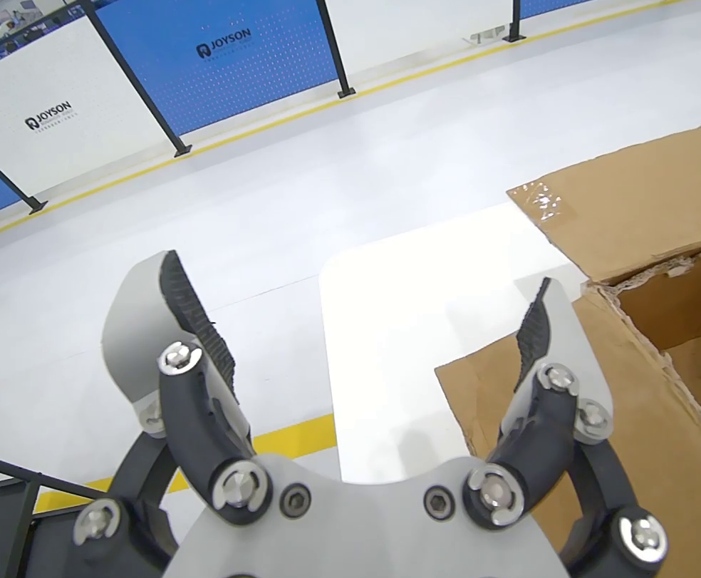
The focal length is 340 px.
**Question:** Camera-to-pixel x=634, y=228 range?
(1) 0.7 feet (2) 0.4 feet
**Answer:** 1

**Question:** Guess how far pixel x=400, y=425 is from the lens.
(1) 0.6 feet (2) 1.1 feet
**Answer:** 2

**Question:** Estimate depth: pixel x=108, y=206.
(1) 3.8 feet (2) 2.6 feet (3) 5.5 feet (4) 8.0 feet
**Answer:** 4

**Question:** Need depth of pixel x=434, y=178 from the camera.
(1) 2.0 feet (2) 5.5 feet (3) 3.3 feet
**Answer:** 2

**Question:** How far back from the lens is pixel x=478, y=29?
(1) 16.5 feet (2) 7.8 feet
**Answer:** 2

**Question:** At what distance from the camera does pixel x=325, y=222 appear?
(1) 8.2 feet (2) 12.2 feet (3) 5.5 feet (4) 3.7 feet
**Answer:** 3

